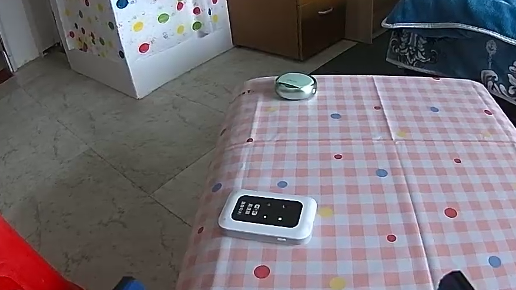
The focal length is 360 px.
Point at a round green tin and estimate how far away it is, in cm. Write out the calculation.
Location: (294, 86)
Opposite edges: (275, 85), (316, 88)
Size in pixels = √((316 - 275)² + (88 - 85)²) = 41 px
Physical size ≈ 6.5 cm
Distance = focal length · physical size / size in pixels = 360 · 6.5 / 41 = 57.1 cm
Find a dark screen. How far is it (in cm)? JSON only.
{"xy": [267, 219], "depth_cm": 35.9}
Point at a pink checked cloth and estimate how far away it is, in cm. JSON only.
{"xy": [410, 196], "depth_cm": 39.4}
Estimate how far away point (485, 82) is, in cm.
68.7
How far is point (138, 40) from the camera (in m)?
1.342
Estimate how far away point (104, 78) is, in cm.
157.9
